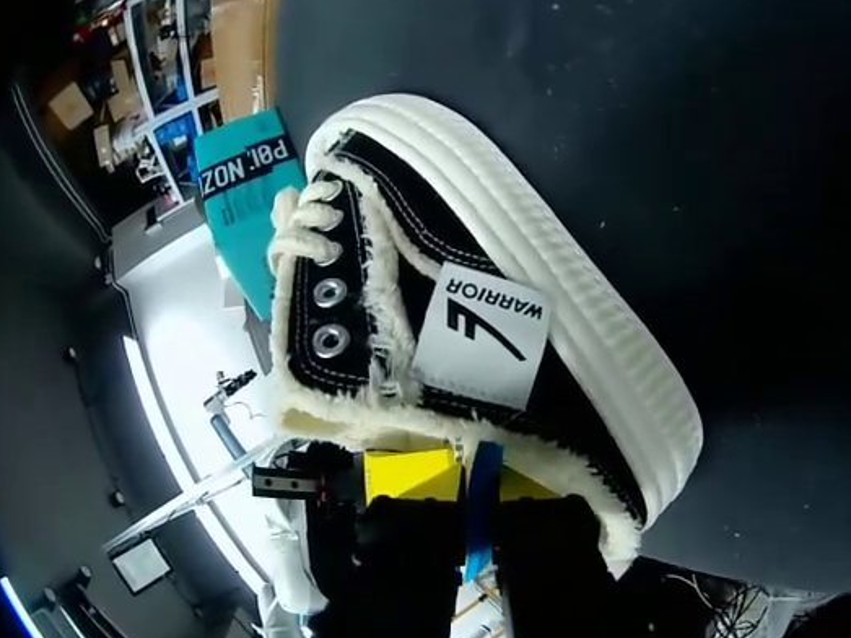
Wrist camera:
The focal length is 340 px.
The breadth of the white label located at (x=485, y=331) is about 0.03 metres.
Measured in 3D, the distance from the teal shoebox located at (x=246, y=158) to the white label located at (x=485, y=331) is 0.48 metres.
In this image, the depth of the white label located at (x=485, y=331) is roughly 0.10 metres.
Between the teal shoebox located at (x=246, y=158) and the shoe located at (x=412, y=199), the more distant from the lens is the teal shoebox.
